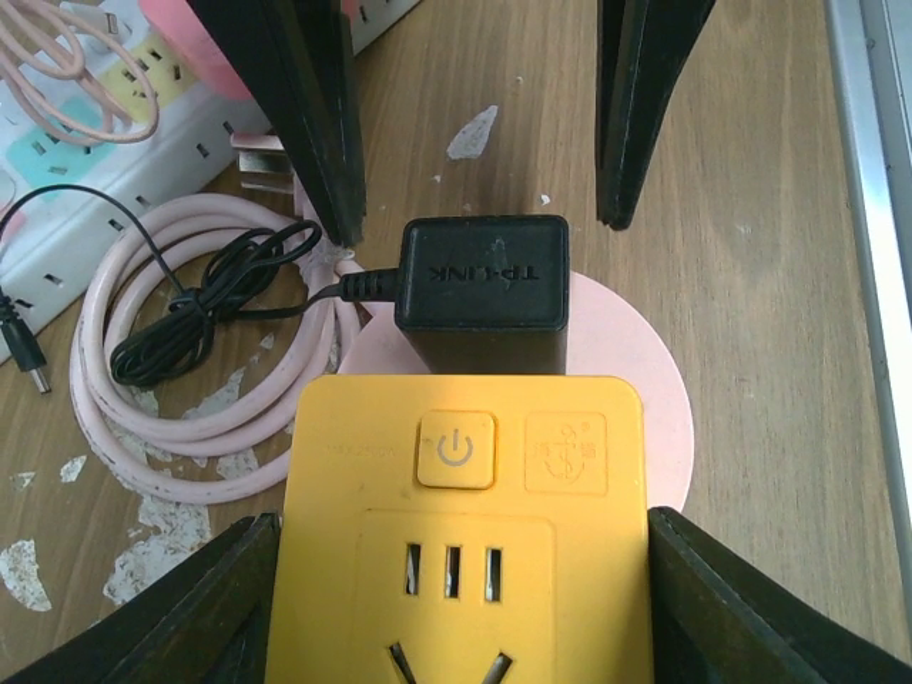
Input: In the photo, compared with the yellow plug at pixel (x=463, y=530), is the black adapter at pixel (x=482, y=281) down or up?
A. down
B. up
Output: B
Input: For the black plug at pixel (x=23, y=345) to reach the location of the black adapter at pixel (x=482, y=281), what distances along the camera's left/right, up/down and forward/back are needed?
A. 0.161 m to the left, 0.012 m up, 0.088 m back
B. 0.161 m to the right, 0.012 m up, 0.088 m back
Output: B
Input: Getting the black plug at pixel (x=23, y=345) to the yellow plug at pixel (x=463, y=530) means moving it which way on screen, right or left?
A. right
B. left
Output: A
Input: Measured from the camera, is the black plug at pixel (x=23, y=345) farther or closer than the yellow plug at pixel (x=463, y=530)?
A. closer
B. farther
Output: B
